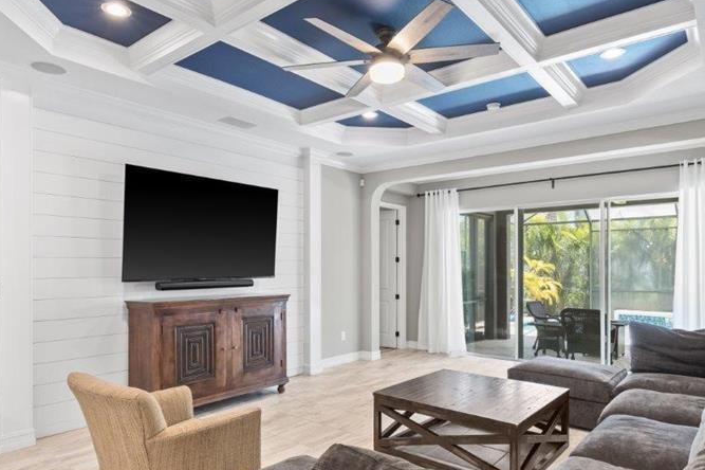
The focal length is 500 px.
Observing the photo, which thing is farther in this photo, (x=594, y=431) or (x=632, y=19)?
(x=632, y=19)

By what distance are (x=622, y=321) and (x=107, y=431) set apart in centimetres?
561

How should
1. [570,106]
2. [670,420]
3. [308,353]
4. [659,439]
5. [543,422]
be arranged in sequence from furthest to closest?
[308,353]
[570,106]
[543,422]
[670,420]
[659,439]

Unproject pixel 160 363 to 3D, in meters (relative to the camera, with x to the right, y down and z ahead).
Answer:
(-1.60, 1.07, 4.12)

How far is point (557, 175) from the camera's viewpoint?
21.0 feet

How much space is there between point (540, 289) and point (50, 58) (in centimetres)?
583

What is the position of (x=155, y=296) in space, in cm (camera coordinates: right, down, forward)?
(-182, 58, 463)

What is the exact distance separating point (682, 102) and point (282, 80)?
11.1 ft

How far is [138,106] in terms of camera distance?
14.8 ft

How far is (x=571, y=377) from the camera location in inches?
160

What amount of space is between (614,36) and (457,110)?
2011 millimetres

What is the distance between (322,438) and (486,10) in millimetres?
3150

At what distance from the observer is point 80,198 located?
13.9ft

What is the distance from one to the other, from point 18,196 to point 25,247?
14.8 inches

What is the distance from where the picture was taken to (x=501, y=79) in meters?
4.31

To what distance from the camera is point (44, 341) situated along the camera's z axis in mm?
3913

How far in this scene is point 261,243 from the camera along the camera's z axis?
5.41 meters

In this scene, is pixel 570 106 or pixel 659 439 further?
pixel 570 106

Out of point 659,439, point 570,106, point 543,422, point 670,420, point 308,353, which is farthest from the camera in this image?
point 308,353

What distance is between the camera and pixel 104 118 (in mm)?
4402

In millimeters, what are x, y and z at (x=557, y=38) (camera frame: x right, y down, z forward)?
(1400, -1330, 3529)

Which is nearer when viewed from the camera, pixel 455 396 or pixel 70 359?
pixel 455 396

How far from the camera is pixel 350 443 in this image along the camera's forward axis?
12.4 feet
